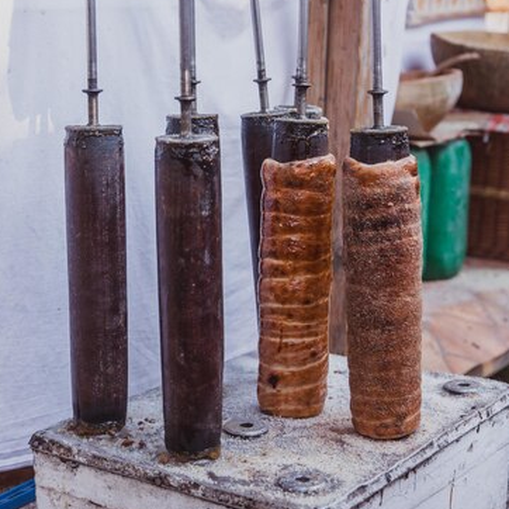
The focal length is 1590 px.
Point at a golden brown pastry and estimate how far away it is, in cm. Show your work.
Location: (383, 295)
Opposite edges: (380, 163), (385, 436)
Apparent size = √((385 − 380)² + (436 − 163)²) = 273 px
True size ≈ 24.3 cm
Distance from the camera = focal length × true size / apparent size = 1590 × 24.3 / 273 = 141.5 cm
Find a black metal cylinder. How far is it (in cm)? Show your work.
Location: (191, 293)
Opposite edges: (186, 138), (194, 456)
Apparent size = √((194 − 186)² + (456 − 138)²) = 318 px
True size ≈ 27.4 cm
Distance from the camera = focal length × true size / apparent size = 1590 × 27.4 / 318 = 137.0 cm
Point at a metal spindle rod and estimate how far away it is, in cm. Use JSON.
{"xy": [186, 44], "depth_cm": 138.6}
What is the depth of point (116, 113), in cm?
166.9
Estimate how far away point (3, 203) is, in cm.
156.9
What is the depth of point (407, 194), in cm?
141.8
